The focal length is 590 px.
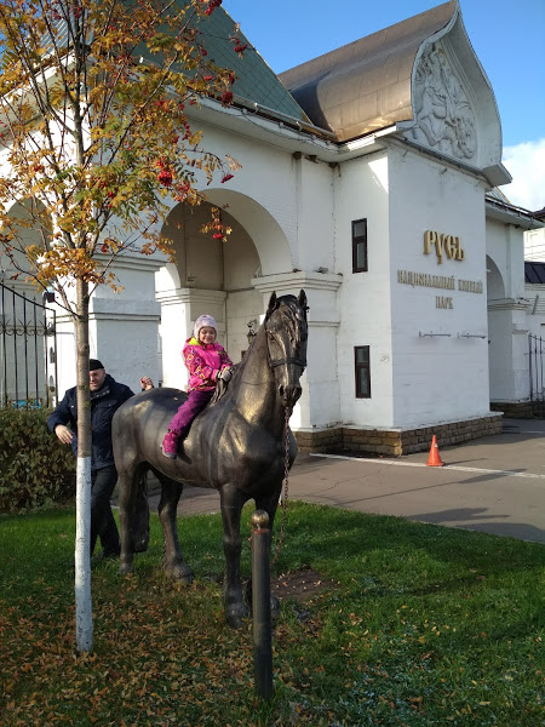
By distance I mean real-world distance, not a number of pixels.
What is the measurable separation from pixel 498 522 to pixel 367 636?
11.5ft

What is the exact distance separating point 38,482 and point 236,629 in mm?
4829

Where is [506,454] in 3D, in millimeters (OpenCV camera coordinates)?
(4773, 1862, 12117)

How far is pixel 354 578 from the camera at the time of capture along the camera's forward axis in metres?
5.02

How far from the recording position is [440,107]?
13.8m

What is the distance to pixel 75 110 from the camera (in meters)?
3.99

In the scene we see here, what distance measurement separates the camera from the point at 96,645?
3963 millimetres

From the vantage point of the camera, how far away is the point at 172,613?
443 centimetres

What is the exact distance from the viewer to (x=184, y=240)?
48.1ft

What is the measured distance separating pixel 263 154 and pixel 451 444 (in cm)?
770

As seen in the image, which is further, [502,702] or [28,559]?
[28,559]

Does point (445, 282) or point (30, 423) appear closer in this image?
point (30, 423)

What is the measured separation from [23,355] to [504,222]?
1474 cm

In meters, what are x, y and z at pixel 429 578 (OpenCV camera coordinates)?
(1.33, 1.82, 5.04)

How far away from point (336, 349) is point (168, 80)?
954 centimetres

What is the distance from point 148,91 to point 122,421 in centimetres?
268

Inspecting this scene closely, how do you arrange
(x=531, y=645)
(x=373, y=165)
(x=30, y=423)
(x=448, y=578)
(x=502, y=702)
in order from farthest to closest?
1. (x=373, y=165)
2. (x=30, y=423)
3. (x=448, y=578)
4. (x=531, y=645)
5. (x=502, y=702)

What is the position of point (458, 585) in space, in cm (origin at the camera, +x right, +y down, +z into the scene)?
(151, 181, 484)

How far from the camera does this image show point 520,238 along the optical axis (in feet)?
63.8

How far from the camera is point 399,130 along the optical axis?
38.7ft

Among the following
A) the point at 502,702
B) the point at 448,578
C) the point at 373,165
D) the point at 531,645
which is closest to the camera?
the point at 502,702

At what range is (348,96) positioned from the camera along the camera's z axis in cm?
1275

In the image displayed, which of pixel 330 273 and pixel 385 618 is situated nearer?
pixel 385 618
